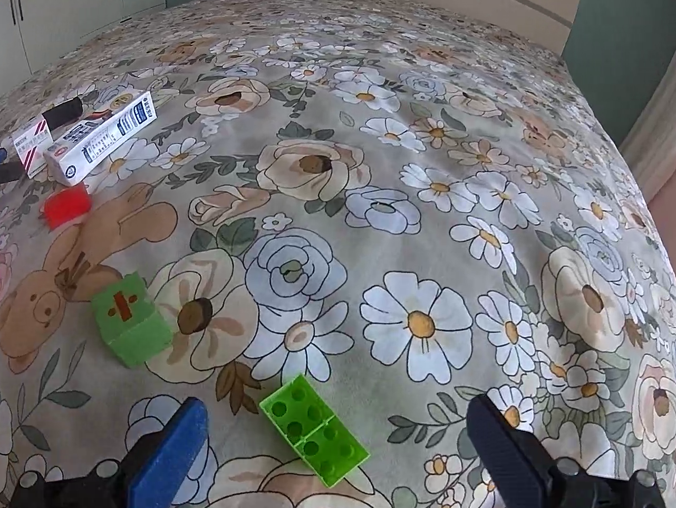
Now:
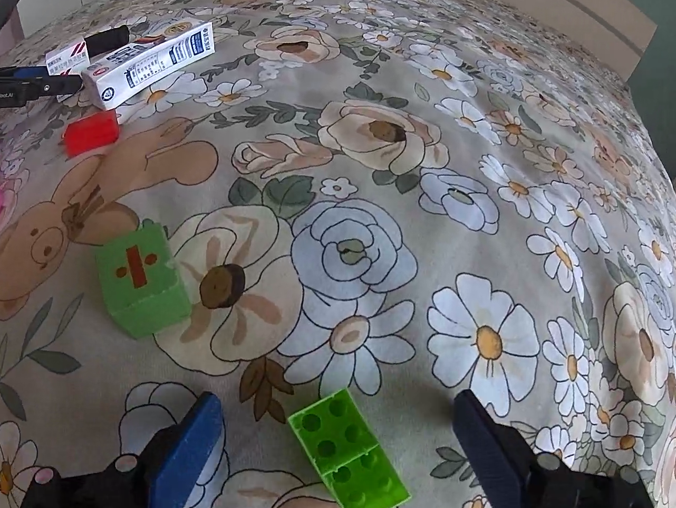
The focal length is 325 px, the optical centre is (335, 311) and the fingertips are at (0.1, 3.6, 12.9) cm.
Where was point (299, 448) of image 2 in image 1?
[274, 431]
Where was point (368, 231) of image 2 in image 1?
[303, 251]
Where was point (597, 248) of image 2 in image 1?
[526, 223]
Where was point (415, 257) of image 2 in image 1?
[344, 266]
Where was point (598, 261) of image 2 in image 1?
[529, 234]
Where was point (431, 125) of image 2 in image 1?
[354, 149]
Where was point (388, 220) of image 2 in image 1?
[319, 240]
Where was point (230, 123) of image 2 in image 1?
[183, 182]
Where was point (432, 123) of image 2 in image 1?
[356, 147]
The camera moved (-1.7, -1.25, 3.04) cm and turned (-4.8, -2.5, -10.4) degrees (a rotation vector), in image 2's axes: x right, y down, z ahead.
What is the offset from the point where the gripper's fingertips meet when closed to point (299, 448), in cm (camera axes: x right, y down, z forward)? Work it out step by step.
Match in image 1: (274, 431)
Lens distortion: small
With the camera's turn undone = (274, 431) rotated by (4.8, 2.5, 10.4) degrees = (272, 389)
Parallax in y = 389 − 448 = -59 px
Pixels from centre = 389 − 311 = 78 px
Depth = (focal length × move down − pixels from centre × move ahead) ÷ parallax = (325 × (-1.25) − 78 × 3.04) ÷ (-59) = (-406.25 − 237.12) ÷ (-59) = -643.37 ÷ (-59) = 10.9 cm
Right of the camera ≈ -1.3 cm
Down from the camera ≈ 4.9 cm
From the fingertips = (right, down, depth) − fingertips = (-1.3, 4.9, 10.9) − (0.1, 3.6, 12.9) = (-1.4, 1.3, -2.0) cm
Would the fingertips close on that exact spot? yes
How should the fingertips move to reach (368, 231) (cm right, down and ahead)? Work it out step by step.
Match in image 1: (303, 251)
Lens distortion: small
With the camera's turn undone = (303, 251) rotated by (4.8, 2.5, 10.4) degrees = (331, 219)
Parallax in x = 331 − 368 = -37 px
Pixels from centre = 331 − 335 = -4 px
Depth = (focal length × move right − pixels from centre × move ahead) ÷ parallax = (325 × (-1.7) − (-4) × 3.04) ÷ (-37) = (-552.5 − (-12.16)) ÷ (-37) = -540.34 ÷ (-37) = 14.6 cm
Right of the camera = (x − centre x) × depth ÷ focal length = (368 − 335) × 14.6 ÷ 325 = 1.5 cm
Down from the camera = (y − centre y) × depth ÷ focal length = (231 − 311) × 14.6 ÷ 325 = -3.6 cm
From the fingertips = (right, down, depth) − fingertips = (1.5, -3.6, 14.6) − (0.1, 3.6, 12.9) = (1.4, -7.2, 1.7) cm
Would the fingertips close on that exact spot? no
